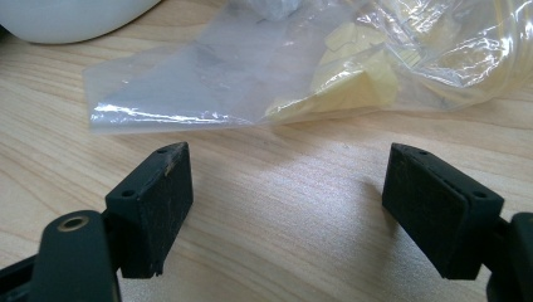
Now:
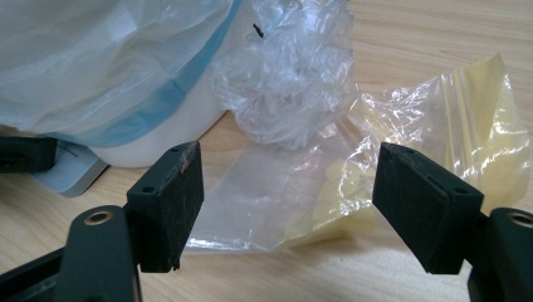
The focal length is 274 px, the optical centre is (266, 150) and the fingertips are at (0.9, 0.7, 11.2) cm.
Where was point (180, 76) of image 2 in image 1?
out of view
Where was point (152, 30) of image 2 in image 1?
out of view
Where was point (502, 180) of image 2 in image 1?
out of view
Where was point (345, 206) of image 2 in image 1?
[356, 68]
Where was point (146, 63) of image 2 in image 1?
out of view
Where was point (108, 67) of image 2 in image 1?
out of view
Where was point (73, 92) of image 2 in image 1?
out of view
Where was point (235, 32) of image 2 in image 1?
out of view
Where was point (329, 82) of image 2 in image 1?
out of view
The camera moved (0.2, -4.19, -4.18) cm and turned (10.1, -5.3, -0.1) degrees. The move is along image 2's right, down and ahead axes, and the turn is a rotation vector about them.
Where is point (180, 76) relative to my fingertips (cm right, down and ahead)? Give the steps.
Match in image 1: out of view, so can't triangulate
Depth ≈ 15.0 cm
Right of the camera = (x - centre x) * depth / focal length = (180 - 266) * 15.0 / 274 = -4.7 cm
Down from the camera = (y - centre y) * depth / focal length = (76 - 150) * 15.0 / 274 = -4.1 cm
From the fingertips = (right, down, depth) - fingertips = (-4.7, -4.1, 15.0) - (0.9, 0.7, 11.2) = (-5.6, -4.8, 3.8) cm
Would closing now pinch that exact spot? no
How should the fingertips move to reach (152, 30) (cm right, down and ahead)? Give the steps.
Match in image 1: out of view, so can't triangulate
Depth ≈ 12.0 cm
Right of the camera = (x - centre x) * depth / focal length = (152 - 266) * 12.0 / 274 = -5.0 cm
Down from the camera = (y - centre y) * depth / focal length = (30 - 150) * 12.0 / 274 = -5.3 cm
From the fingertips = (right, down, depth) - fingertips = (-5.0, -5.3, 12.0) - (0.9, 0.7, 11.2) = (-5.9, -6.0, 0.8) cm
Would closing now pinch that exact spot? no
